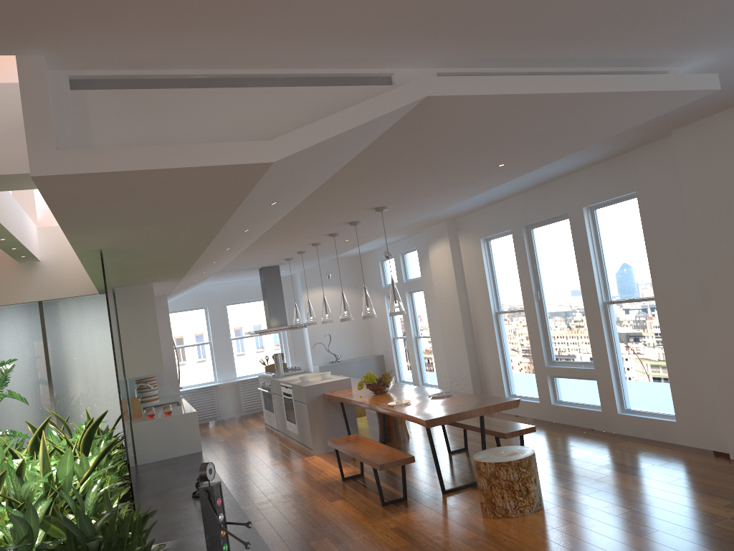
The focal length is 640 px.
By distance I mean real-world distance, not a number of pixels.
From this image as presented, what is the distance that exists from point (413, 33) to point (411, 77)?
0.38 metres

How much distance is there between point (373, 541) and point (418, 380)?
640 centimetres

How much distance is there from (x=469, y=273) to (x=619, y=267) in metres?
2.72

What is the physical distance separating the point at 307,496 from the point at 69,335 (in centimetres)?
341

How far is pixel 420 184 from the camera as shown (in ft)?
16.2

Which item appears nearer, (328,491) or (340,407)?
(328,491)

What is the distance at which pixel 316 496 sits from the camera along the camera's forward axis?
19.2ft

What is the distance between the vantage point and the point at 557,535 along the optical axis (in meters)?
4.11

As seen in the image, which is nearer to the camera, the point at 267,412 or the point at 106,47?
the point at 106,47

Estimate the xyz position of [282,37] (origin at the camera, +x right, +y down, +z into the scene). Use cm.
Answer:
(-32, -91, 244)

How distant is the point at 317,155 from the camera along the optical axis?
296 centimetres

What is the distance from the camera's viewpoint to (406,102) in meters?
2.79

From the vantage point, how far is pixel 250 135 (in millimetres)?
2666

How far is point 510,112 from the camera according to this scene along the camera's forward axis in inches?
130

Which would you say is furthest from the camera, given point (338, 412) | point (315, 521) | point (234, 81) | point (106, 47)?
point (338, 412)

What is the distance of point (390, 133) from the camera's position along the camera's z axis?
11.0ft

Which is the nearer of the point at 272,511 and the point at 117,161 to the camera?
the point at 117,161

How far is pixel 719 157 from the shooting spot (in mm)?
4887

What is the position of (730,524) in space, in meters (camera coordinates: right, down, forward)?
(2.22, 1.52, 3.89)

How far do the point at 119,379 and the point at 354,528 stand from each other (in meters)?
2.08

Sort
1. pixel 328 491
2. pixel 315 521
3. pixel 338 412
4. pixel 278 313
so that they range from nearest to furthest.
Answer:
pixel 315 521 < pixel 328 491 < pixel 338 412 < pixel 278 313

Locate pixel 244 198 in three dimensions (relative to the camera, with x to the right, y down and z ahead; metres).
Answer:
(-0.61, -0.38, 3.17)

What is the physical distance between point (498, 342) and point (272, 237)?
3.49 metres
